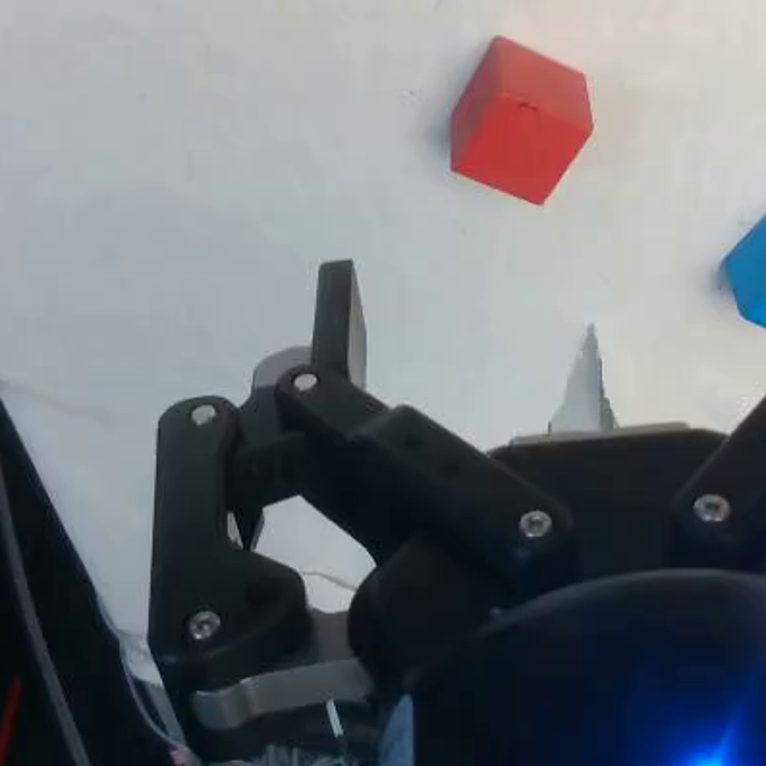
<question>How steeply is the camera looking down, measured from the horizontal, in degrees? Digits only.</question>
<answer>46</answer>
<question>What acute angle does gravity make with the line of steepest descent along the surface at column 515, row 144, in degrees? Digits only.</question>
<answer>88</answer>
